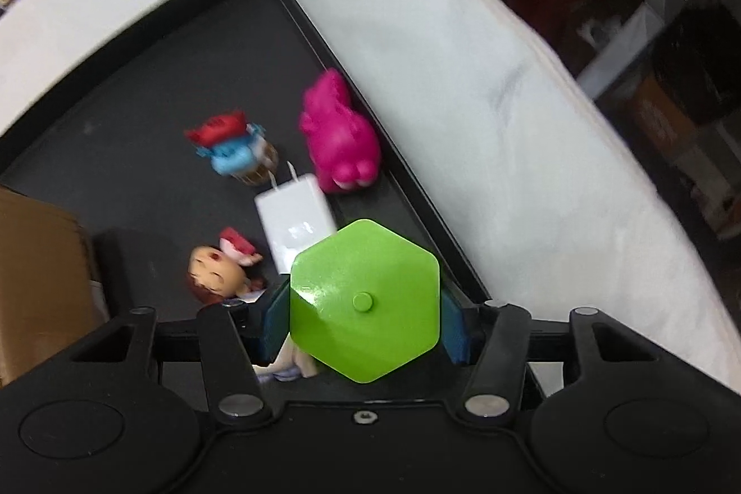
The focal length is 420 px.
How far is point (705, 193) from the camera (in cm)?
58.3
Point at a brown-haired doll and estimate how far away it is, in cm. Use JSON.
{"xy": [219, 273], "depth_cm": 19.3}
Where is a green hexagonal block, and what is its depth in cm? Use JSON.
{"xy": [365, 299], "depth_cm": 12.2}
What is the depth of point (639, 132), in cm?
55.4
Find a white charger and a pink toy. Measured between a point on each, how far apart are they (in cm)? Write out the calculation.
White charger: pixel (294, 220), depth ~ 20.7 cm
Pink toy: pixel (339, 145), depth ~ 19.9 cm
Offset in the image plane ~ 4.3 cm
Depth offset = 20.7 - 19.9 = 0.8 cm
Straight-line distance = sqrt(offset in the image plane**2 + depth offset**2) = sqrt(4.3**2 + 0.8**2) = 4.4 cm
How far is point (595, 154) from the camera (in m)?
0.21
